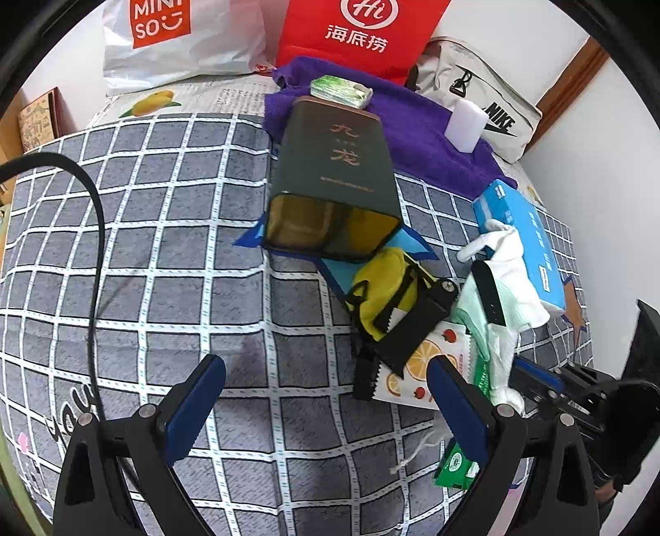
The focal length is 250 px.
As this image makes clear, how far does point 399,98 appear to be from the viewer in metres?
0.32

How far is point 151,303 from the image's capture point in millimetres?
135

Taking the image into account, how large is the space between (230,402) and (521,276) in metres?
0.23

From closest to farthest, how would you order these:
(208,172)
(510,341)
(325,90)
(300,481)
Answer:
1. (300,481)
2. (510,341)
3. (208,172)
4. (325,90)

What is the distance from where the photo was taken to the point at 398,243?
20.9 centimetres

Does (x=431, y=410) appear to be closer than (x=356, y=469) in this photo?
No

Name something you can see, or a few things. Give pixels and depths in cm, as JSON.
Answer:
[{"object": "checked bedcover", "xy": [165, 246], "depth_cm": 15.2}]

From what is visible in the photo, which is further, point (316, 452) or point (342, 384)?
point (342, 384)

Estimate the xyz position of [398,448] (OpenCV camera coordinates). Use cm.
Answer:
(5.0, 11.2, 14.5)

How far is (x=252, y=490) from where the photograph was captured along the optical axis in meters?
0.11

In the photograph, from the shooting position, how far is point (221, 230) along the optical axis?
16.9cm

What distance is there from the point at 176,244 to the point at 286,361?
0.364 feet

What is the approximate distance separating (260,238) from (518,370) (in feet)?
0.73

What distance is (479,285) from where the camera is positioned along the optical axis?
0.531ft

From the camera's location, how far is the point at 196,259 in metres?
0.16

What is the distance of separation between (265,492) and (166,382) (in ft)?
0.29

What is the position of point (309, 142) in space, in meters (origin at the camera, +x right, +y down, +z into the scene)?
(-0.010, -0.091, 0.141)

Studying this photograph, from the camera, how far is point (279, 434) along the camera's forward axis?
0.413 feet
